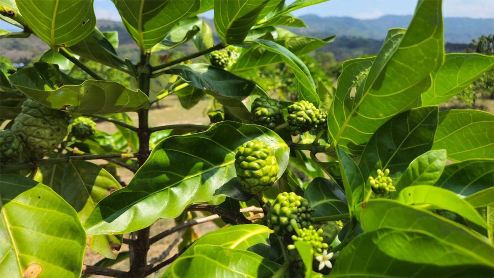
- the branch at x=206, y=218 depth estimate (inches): 22.7
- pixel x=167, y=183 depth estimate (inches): 14.8
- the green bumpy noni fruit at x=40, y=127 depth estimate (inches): 17.2
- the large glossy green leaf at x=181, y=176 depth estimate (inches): 15.1
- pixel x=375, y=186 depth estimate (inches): 13.2
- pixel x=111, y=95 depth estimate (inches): 15.7
